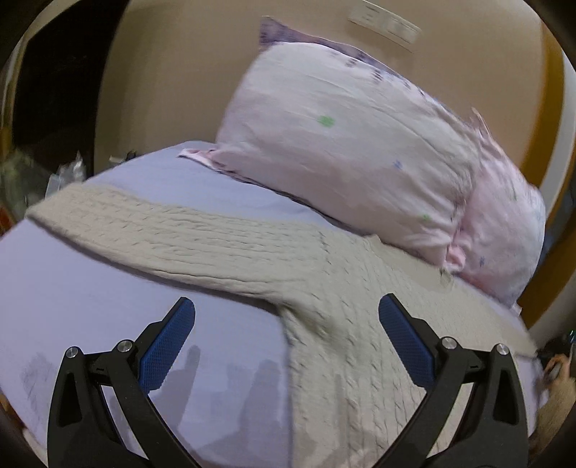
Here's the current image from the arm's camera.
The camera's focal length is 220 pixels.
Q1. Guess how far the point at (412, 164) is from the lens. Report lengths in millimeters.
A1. Maybe 337 mm.

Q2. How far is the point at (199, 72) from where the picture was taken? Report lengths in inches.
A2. Around 16.6 in.

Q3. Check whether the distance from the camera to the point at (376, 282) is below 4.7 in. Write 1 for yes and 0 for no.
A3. 0

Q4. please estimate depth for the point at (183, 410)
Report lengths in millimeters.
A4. It's roughly 92 mm from the lens.

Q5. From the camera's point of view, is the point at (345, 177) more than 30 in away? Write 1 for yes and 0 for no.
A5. 0

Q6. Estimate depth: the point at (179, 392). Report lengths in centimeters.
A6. Its depth is about 10.2 cm.

